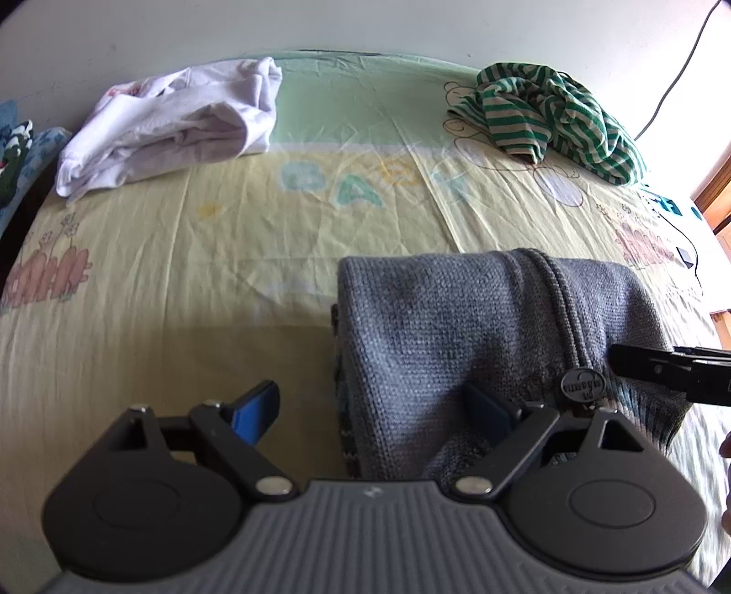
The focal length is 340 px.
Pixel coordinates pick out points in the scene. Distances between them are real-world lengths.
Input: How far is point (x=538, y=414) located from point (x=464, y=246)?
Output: 18.7 cm
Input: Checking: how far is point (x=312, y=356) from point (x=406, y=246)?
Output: 10.7 cm
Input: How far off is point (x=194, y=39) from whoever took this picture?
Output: 34.3 cm
